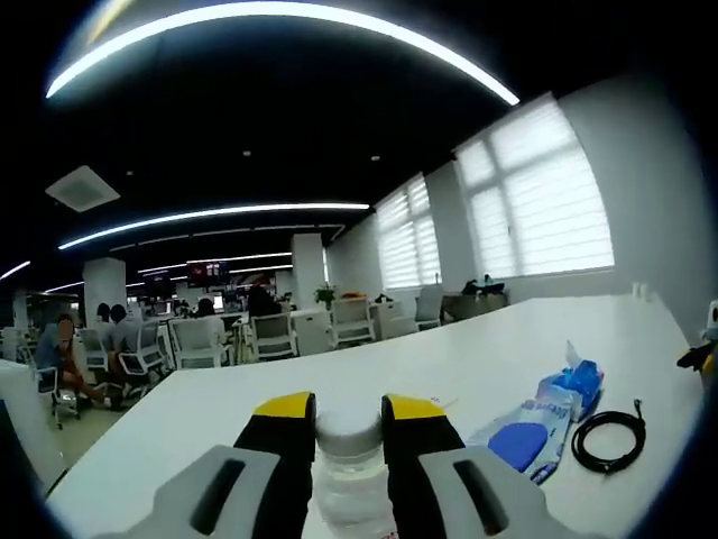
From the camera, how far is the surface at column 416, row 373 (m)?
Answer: 0.6
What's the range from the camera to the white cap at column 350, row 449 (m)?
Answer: 0.1
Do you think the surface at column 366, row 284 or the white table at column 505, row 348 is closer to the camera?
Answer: white table at column 505, row 348
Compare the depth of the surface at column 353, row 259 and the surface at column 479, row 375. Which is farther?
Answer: surface at column 353, row 259
